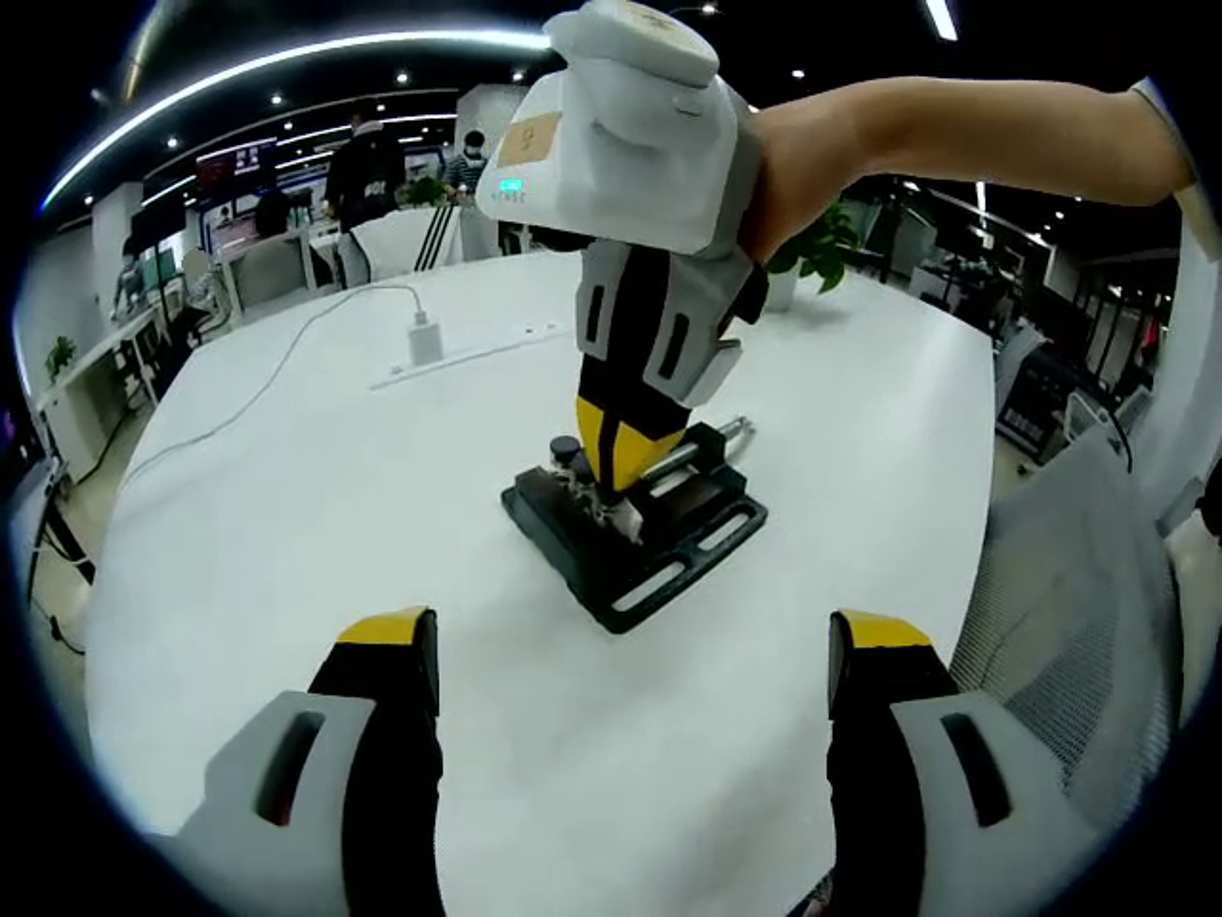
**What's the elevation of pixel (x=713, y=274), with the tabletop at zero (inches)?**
7.3 inches

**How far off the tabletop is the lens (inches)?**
8.4 inches

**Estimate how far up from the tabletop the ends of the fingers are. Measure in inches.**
3.8 inches

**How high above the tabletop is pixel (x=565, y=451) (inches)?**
2.6 inches

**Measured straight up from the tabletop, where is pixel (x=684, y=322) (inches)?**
6.5 inches

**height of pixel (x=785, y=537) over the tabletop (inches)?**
0.0 inches

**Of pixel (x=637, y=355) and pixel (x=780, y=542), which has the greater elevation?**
pixel (x=637, y=355)

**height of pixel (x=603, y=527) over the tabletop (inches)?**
1.8 inches

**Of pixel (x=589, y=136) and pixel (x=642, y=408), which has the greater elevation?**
pixel (x=589, y=136)

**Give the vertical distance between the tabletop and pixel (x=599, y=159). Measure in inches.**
8.6 inches

